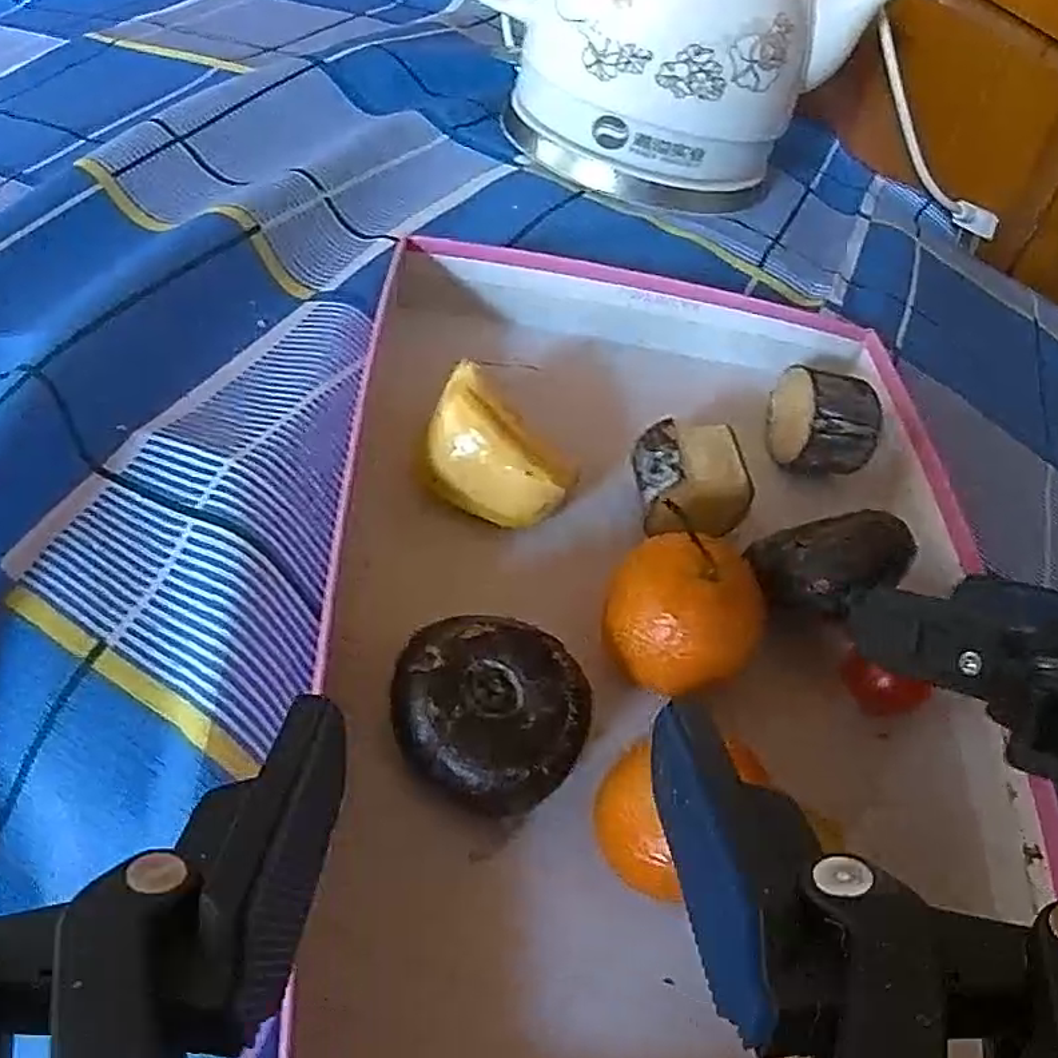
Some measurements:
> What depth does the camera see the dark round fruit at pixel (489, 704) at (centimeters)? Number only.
17.2
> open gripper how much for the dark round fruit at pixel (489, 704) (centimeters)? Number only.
4.5
